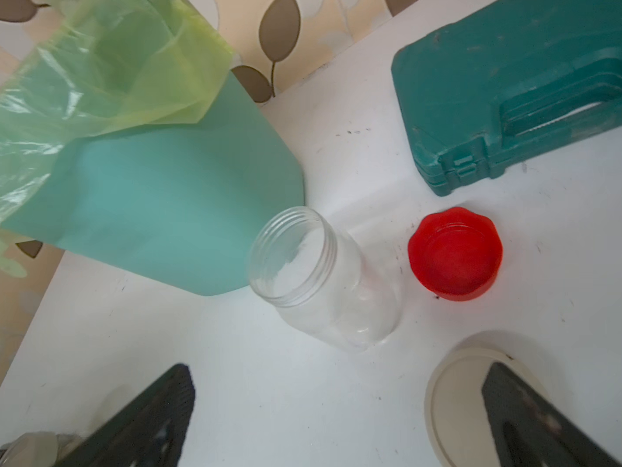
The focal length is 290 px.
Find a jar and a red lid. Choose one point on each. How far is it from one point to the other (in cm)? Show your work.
Jar: pixel (311, 272), depth: about 19.0 cm
Red lid: pixel (453, 243), depth: about 26.6 cm
Gap in the image plane: about 12.4 cm
Depth gap = 26.6 - 19.0 = 7.6 cm
Total distance = sqrt(gap in the image plane^2 + depth gap^2) = sqrt(12.4^2 + 7.6^2) = 14.5 cm
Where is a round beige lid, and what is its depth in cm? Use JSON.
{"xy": [453, 407], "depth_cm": 20.2}
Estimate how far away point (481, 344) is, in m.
0.225
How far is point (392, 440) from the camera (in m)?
0.223
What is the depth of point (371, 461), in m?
0.223
